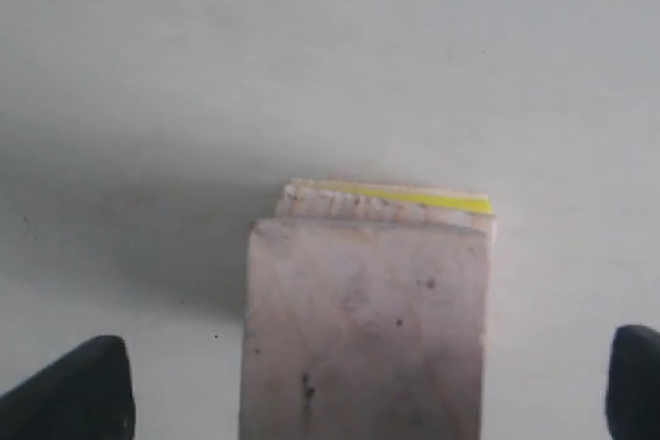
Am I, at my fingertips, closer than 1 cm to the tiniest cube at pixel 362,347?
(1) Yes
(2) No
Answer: 2
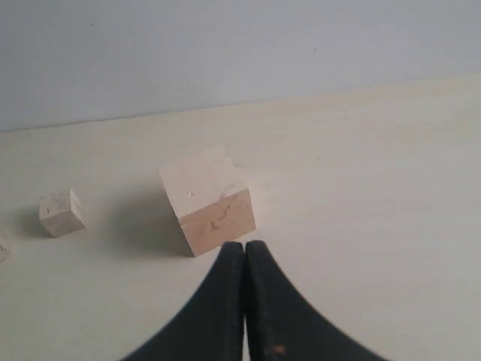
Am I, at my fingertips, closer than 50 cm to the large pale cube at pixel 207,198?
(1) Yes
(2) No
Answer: 1
